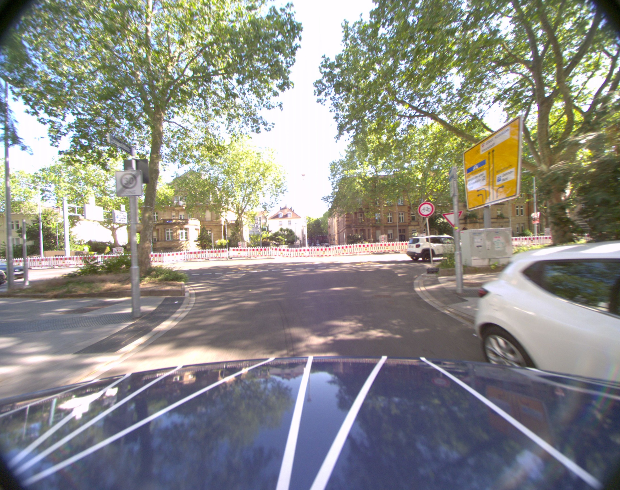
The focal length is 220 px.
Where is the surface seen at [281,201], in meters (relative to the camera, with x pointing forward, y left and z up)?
(37.77, 5.21, 7.96)

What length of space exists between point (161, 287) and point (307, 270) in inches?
290

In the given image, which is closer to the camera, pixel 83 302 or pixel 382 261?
pixel 83 302

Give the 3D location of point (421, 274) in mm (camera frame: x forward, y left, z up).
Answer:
(10342, -5251, -1262)

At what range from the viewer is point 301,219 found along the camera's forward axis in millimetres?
79861

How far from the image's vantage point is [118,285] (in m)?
8.29

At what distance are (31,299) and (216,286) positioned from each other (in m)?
5.71

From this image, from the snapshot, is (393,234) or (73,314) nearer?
(73,314)

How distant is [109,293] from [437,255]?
16.1 meters

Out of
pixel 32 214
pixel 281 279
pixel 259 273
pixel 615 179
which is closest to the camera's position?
pixel 615 179

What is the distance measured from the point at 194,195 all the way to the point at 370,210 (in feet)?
91.6

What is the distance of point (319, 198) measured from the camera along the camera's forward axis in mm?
39571

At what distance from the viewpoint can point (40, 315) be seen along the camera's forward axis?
18.7ft

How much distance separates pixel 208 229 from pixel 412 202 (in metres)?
42.2

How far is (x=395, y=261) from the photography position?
52.6 ft

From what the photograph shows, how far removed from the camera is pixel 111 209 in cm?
3161

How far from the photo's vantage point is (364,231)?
149 ft

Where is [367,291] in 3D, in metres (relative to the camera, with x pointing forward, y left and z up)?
(7.36, -1.91, -1.48)

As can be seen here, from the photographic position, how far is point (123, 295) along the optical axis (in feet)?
23.7

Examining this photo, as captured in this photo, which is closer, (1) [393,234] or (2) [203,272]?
(2) [203,272]

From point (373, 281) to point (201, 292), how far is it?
6911 millimetres

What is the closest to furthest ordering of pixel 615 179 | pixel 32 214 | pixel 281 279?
pixel 615 179
pixel 281 279
pixel 32 214

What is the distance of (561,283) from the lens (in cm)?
181
